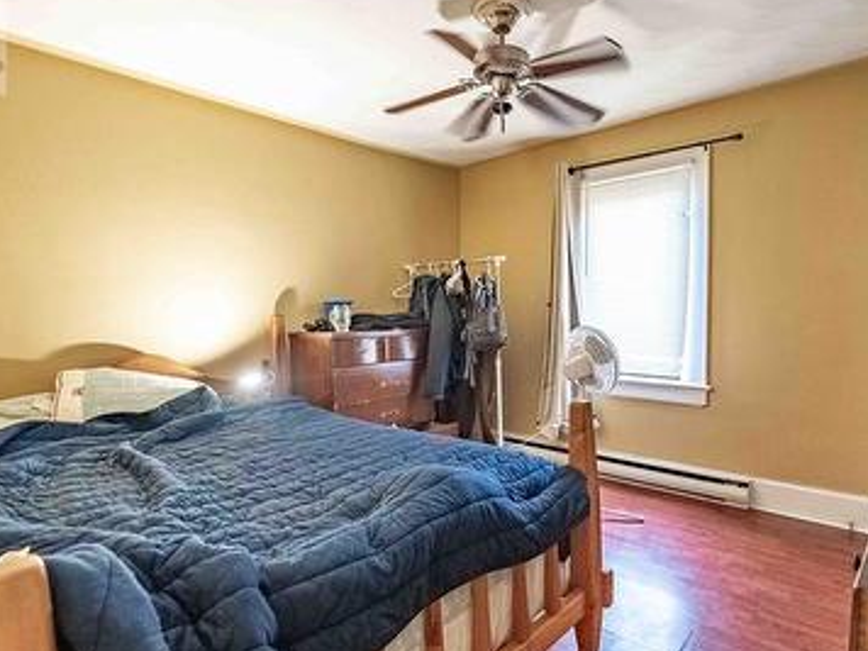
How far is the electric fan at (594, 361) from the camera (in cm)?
259.2
